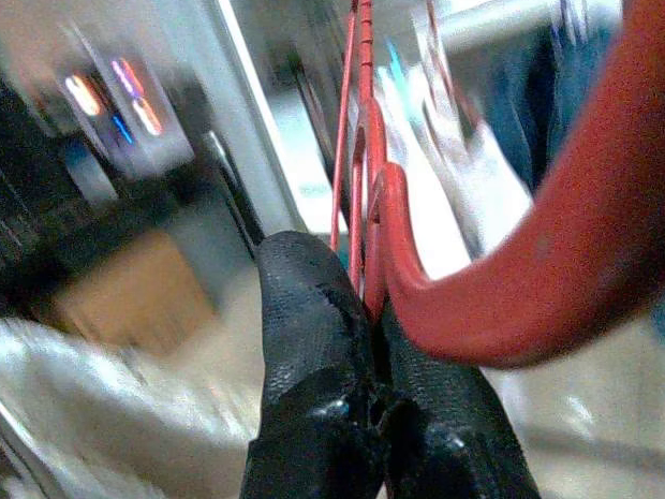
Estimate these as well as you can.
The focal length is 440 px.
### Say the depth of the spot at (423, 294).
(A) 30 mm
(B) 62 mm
B

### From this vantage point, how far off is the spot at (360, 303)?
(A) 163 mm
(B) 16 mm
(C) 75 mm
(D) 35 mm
C

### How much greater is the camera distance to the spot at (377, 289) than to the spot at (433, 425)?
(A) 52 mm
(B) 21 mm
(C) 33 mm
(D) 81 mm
B

